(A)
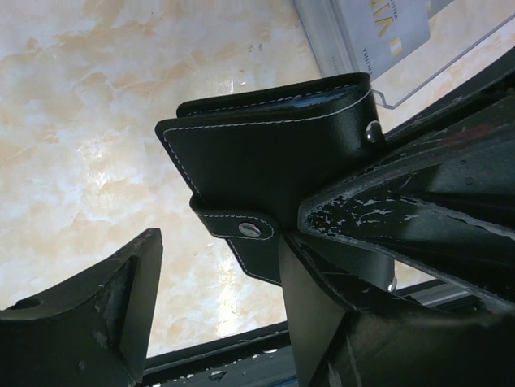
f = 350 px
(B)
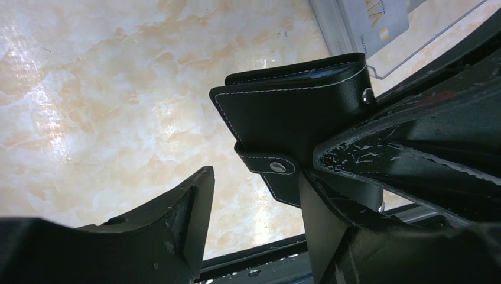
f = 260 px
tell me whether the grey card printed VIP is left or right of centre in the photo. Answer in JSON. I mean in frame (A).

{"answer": "right"}

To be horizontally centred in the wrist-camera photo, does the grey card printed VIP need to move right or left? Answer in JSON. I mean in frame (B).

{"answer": "left"}

